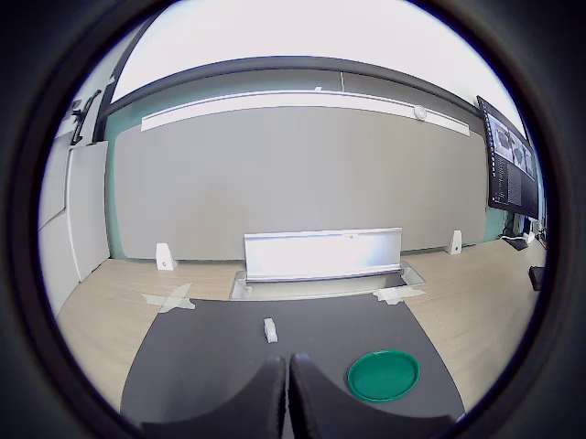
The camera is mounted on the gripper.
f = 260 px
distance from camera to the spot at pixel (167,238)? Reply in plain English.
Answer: Measured from the camera, the spot at pixel (167,238) is 47.9 centimetres away.
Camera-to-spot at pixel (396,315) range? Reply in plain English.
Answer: The distance from the camera to the spot at pixel (396,315) comes out to 33.1 centimetres.
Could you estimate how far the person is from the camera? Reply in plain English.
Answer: No person in view, so I can't say.
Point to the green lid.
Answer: (384,374)
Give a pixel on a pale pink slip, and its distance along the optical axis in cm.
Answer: I don't see any pale pink slip in this image.
